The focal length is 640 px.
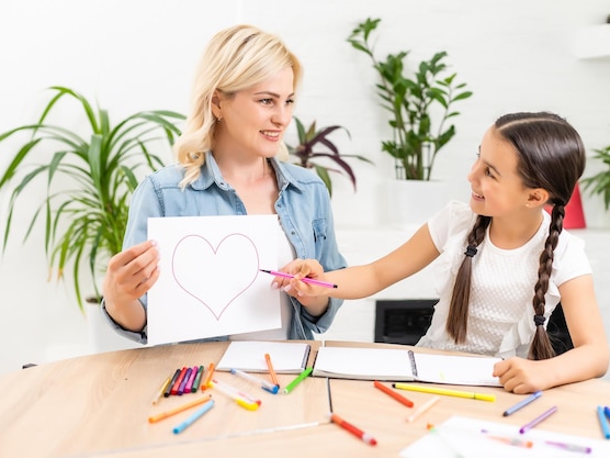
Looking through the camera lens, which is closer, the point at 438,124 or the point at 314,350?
the point at 314,350

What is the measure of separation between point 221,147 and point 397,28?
1.45m

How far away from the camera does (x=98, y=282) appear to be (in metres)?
2.59

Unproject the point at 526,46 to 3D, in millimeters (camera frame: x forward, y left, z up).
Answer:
(2847, -995, 819)

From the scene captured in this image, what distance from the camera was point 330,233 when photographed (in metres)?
1.68

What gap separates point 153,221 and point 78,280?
1.55m

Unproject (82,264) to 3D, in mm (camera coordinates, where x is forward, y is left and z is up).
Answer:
(2582, 893, -141)

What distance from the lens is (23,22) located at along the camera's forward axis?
243cm

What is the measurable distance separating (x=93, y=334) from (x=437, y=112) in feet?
5.51

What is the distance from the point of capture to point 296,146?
2.58 metres

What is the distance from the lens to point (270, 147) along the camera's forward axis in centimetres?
150

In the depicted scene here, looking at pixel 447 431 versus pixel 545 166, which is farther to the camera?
pixel 545 166

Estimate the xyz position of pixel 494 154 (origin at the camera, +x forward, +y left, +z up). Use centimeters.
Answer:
(138, -41, 16)

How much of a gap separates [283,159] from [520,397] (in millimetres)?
883

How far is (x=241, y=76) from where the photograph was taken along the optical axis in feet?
4.74

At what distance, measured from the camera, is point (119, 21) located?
250 centimetres

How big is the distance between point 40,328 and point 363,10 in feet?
6.12

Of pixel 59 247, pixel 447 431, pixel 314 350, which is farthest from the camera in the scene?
pixel 59 247

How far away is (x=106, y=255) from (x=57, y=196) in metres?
0.30

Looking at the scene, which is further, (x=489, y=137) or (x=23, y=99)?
(x=23, y=99)

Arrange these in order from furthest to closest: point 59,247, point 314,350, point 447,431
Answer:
point 59,247
point 314,350
point 447,431

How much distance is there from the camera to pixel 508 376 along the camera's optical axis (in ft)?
3.55

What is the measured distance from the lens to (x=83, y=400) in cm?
101
